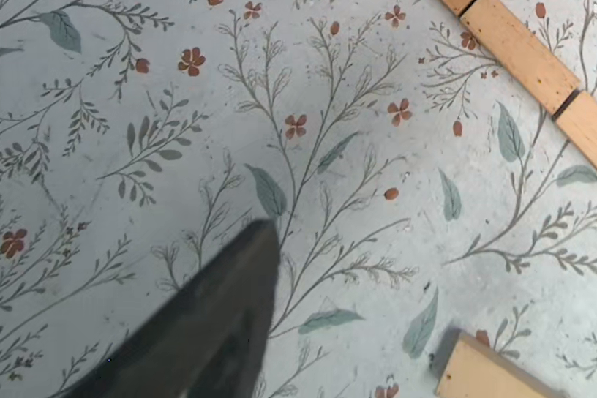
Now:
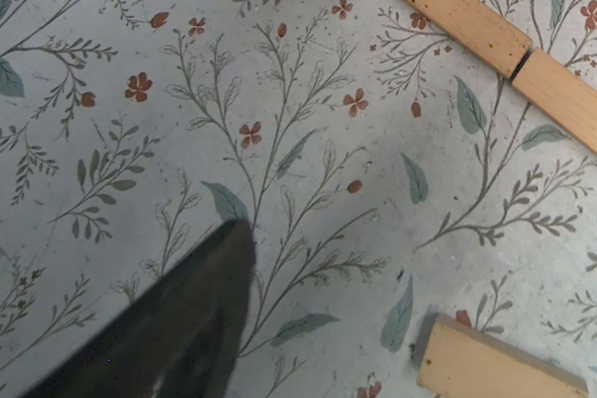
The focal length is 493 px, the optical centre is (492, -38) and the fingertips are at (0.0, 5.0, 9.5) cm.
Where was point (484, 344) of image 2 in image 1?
[502, 367]
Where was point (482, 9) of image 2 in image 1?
[533, 41]
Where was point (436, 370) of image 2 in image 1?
[455, 385]
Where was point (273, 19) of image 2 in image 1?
[327, 15]
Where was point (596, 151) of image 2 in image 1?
out of view
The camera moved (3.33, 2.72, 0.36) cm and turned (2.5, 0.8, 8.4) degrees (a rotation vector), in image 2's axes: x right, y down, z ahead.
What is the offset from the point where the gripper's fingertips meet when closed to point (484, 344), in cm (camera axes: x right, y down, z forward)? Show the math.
In image 1: (502, 367)
Lens distortion: small
Corrected for the turn = (502, 367) rotated by (-2.5, -0.8, -8.4) degrees = (558, 398)
Disparity in x = 558 - 484 = 74 px
Pixels from centre = 558 - 492 = 66 px
Depth = (focal length * move right - pixels from centre * move ahead) / disparity = (493 * 3.33 - 66 * 0.36) / 74 = (1641.69 - 23.76) / 74 = 1617.93 / 74 = 21.9 cm
Right of the camera ≈ -0.3 cm
Down from the camera ≈ 15.9 cm
From the fingertips = (right, down, depth) - fingertips = (-0.3, 15.9, 21.9) - (0.0, 5.0, 9.5) = (-0.3, 10.9, 12.4) cm
Is that point where the fingertips would close? no
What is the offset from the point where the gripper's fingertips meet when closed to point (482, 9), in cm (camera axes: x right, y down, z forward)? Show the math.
In image 1: (533, 41)
Lens distortion: small
Corrected for the turn = (533, 41) rotated by (-2.5, -0.8, -8.4) degrees = (539, 57)
Disparity in x = 539 - 482 = 57 px
Pixels from centre = 539 - 492 = 47 px
Depth = (focal length * move right - pixels from centre * move ahead) / disparity = (493 * 3.33 - 47 * 0.36) / 57 = (1641.69 - 16.92) / 57 = 1624.77 / 57 = 28.5 cm
Right of the camera ≈ -0.5 cm
Down from the camera ≈ 2.5 cm
From the fingertips = (right, down, depth) - fingertips = (-0.5, 2.5, 28.5) - (0.0, 5.0, 9.5) = (-0.5, -2.5, 19.0) cm
Is that point where the fingertips would close? no
